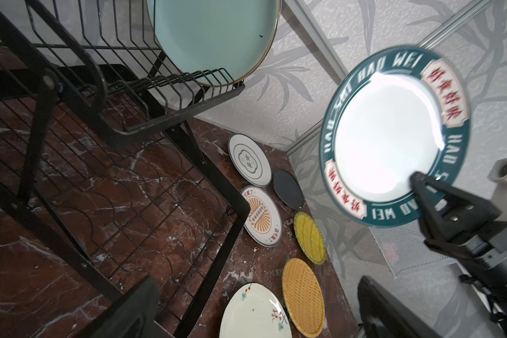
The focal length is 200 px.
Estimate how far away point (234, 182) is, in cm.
60.7
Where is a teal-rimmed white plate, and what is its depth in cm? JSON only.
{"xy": [395, 130], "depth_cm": 25.4}
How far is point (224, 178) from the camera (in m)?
0.48
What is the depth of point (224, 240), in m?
0.45
